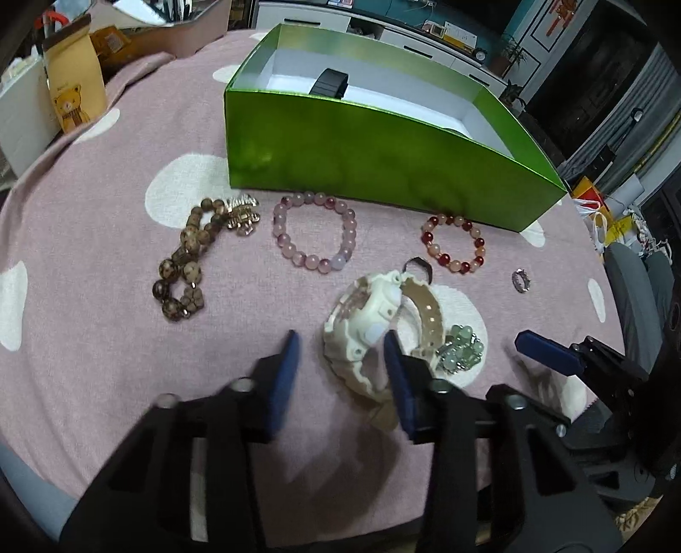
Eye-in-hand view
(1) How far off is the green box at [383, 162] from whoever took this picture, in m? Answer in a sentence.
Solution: Measured from the camera, the green box at [383, 162] is 0.147 m away.
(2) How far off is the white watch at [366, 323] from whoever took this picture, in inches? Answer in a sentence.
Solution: The camera sees the white watch at [366, 323] at a depth of 4.0 in.
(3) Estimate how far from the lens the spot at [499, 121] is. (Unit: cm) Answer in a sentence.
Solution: The depth of the spot at [499, 121] is 23.7 cm.
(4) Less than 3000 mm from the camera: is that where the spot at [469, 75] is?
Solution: Yes.
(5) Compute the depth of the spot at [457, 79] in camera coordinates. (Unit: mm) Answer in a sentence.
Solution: The range from the camera to the spot at [457, 79] is 247 mm.
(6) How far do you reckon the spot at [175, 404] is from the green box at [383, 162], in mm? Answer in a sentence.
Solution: distance from the spot at [175, 404] to the green box at [383, 162] is roughly 157 mm
